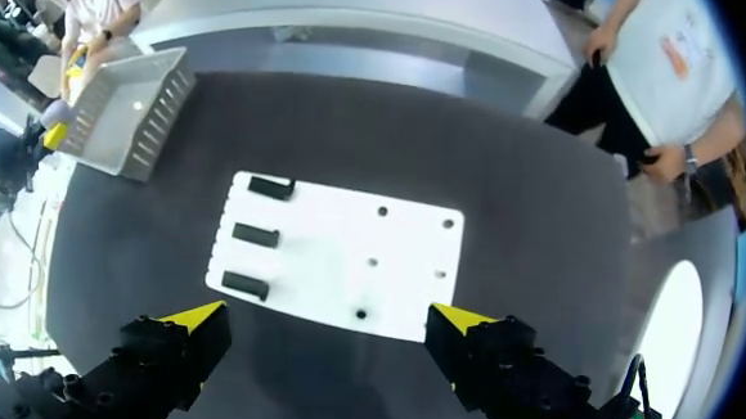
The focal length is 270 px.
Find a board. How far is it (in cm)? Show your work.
Location: (342, 253)
Endpoints: (322, 322), (347, 189)
Apparent span = sqrt((347 - 322)**2 + (322 - 189)**2) = 135 px
Real span ~ 15.9 cm
Distance from the camera = focal length * real span / apparent span = 270 * 15.9 / 135 = 31.8 cm
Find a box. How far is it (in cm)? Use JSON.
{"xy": [129, 113], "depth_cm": 41.8}
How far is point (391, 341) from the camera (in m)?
0.281
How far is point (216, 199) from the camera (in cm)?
34.4
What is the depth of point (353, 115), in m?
0.358
